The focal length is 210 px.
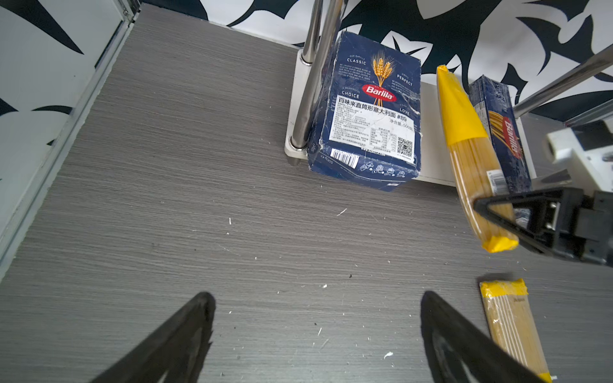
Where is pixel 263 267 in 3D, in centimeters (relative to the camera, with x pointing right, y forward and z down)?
(-7.5, 32.6, 11.9)

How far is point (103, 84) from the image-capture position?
0.36m

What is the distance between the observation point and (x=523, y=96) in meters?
0.61

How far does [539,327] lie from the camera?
1.306 ft

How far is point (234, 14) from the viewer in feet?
1.52

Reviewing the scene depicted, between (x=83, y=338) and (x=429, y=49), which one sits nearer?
(x=83, y=338)

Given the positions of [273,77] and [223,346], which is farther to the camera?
[273,77]

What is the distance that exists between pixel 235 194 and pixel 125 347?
0.22 m

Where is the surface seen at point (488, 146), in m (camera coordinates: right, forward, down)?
(0.249, 0.304, -0.051)

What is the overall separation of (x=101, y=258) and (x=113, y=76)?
11.28 inches

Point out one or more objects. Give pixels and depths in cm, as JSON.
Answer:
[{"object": "chrome post", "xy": [311, 83], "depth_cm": 21.1}, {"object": "wide blue pack", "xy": [368, 112], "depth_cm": 28.9}, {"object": "held yellow bag", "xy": [474, 159], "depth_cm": 29.9}]

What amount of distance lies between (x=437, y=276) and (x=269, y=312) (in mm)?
297

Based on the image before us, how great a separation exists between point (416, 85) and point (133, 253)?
18.61 inches

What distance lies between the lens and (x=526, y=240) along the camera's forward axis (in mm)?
245

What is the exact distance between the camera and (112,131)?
34.0cm

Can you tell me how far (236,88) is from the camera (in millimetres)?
416

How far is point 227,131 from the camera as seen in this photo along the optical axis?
0.38 m

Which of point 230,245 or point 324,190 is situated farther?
point 324,190
